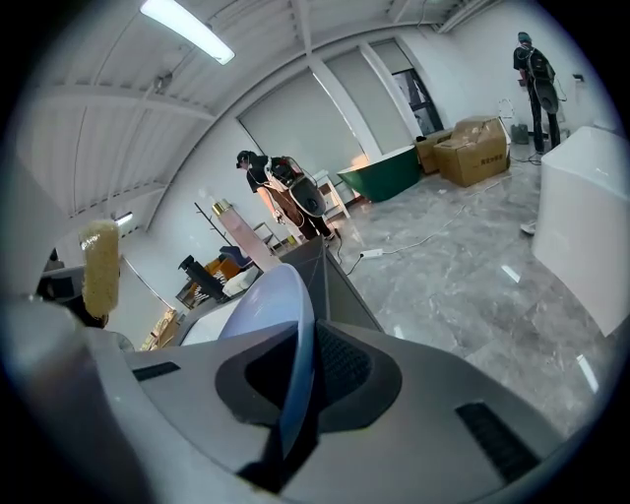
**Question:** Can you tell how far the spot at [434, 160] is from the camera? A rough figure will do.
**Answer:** About 5 ft.

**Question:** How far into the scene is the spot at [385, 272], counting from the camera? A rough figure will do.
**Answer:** About 4 ft.

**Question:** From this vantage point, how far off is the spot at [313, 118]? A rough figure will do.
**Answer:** About 7 ft.

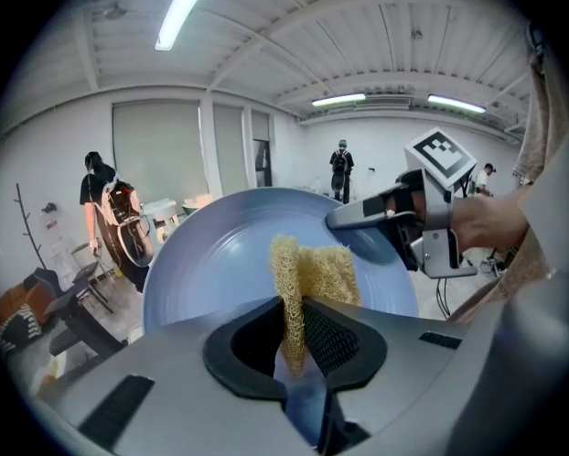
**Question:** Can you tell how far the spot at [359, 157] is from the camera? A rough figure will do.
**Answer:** About 11 ft.

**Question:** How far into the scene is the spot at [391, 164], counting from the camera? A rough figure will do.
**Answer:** About 10 ft.

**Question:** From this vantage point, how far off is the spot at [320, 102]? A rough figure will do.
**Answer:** About 8 ft.

